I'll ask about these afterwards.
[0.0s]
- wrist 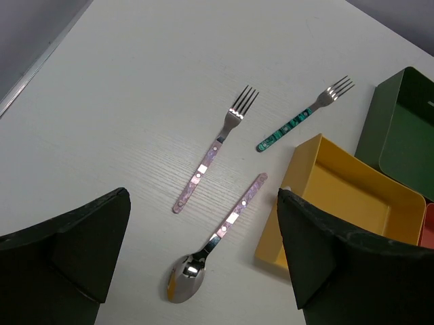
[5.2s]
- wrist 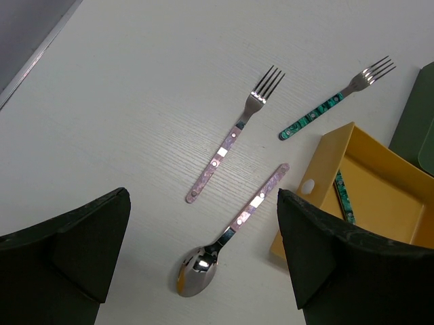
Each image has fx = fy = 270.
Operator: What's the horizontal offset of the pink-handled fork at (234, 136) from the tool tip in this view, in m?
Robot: 0.034 m right
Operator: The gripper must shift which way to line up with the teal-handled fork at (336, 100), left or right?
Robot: right
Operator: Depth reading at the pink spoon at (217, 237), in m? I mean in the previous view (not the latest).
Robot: 0.355 m
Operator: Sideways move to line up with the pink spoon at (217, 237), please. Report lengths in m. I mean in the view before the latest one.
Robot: 0.012 m right
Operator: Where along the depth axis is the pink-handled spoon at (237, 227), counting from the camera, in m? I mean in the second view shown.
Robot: 0.335 m
